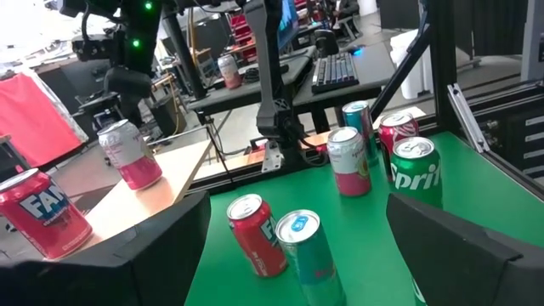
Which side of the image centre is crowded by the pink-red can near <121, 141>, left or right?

Left

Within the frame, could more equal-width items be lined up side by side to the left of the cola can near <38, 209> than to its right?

No

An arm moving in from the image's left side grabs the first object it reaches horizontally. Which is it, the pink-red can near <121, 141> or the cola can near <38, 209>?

The cola can

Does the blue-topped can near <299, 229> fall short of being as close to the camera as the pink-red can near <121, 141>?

No

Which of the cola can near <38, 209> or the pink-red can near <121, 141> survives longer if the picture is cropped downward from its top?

The cola can

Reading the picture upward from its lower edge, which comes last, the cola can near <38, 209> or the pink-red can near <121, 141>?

The pink-red can

